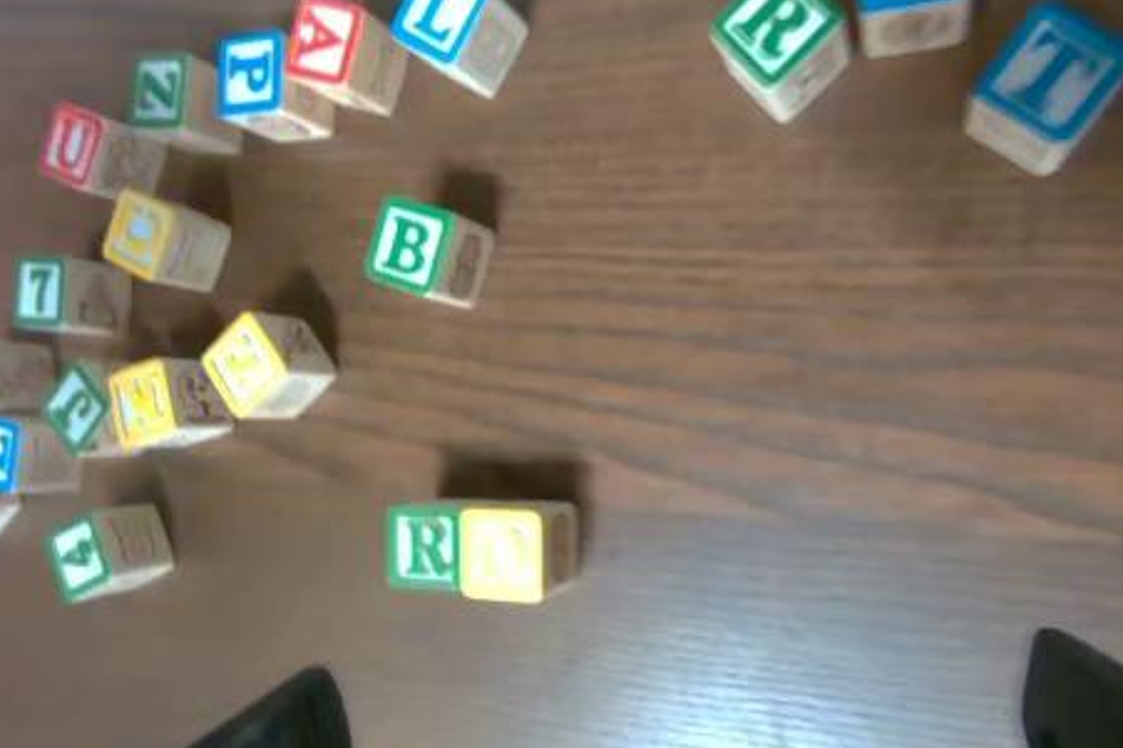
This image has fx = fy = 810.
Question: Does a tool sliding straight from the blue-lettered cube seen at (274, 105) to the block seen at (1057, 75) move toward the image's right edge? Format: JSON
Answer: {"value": "yes"}

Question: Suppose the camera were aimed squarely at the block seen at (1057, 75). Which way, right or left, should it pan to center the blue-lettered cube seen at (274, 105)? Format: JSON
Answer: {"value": "left"}

